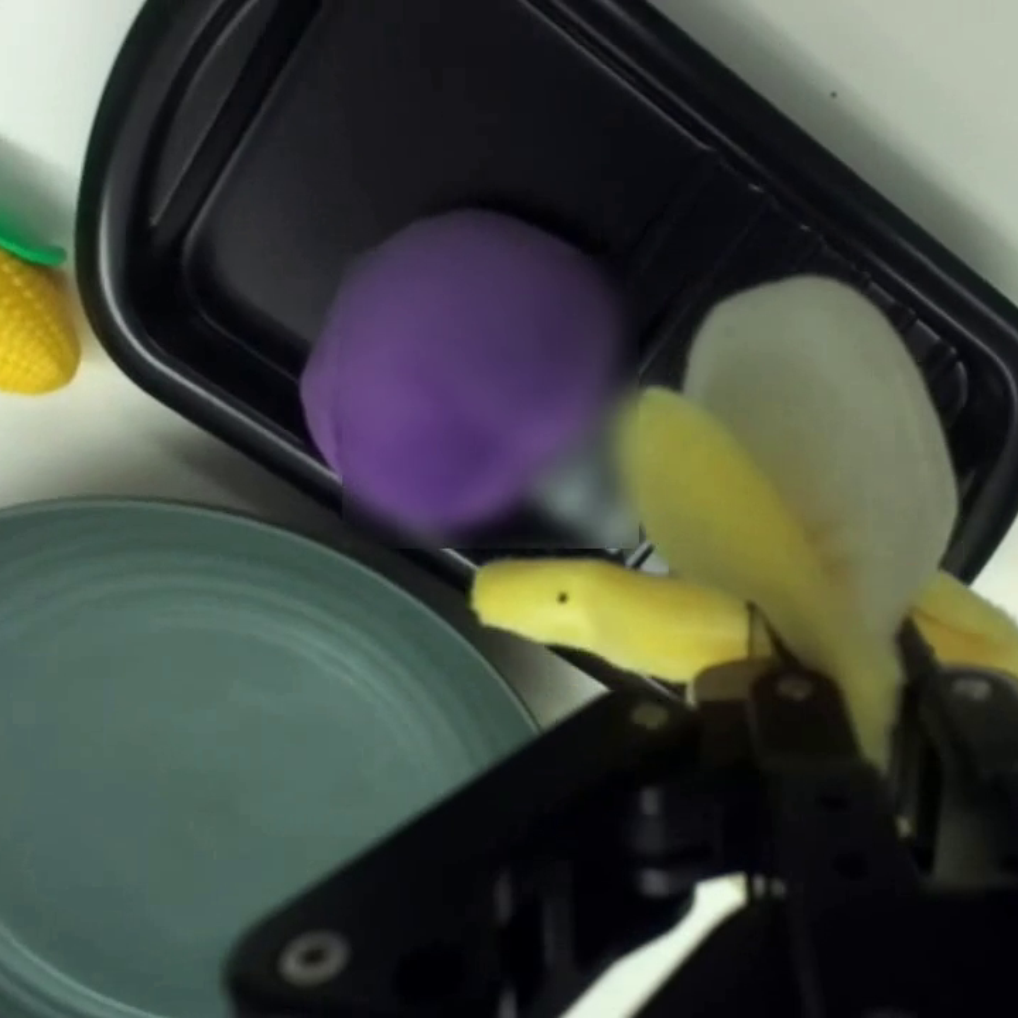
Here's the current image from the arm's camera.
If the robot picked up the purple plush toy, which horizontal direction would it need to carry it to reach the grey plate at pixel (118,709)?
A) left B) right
A
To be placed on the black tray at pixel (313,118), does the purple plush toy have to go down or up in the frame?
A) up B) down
A
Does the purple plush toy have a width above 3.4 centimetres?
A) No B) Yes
B
